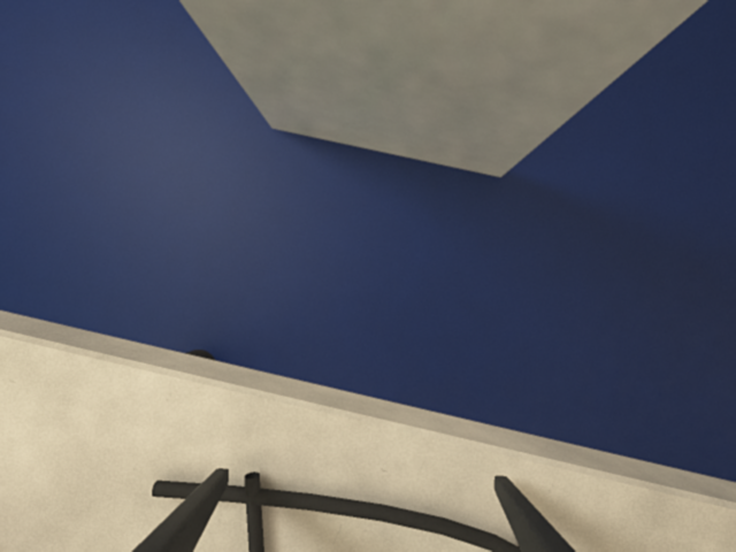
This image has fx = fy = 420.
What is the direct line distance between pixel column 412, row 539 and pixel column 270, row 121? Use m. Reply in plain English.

I'd say 0.956 m.

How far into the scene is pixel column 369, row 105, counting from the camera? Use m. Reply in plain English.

0.747 m, roughly.

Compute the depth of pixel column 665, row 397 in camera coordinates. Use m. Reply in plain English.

0.978 m.

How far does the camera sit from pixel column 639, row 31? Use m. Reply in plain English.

Roughly 0.419 m from the viewpoint.

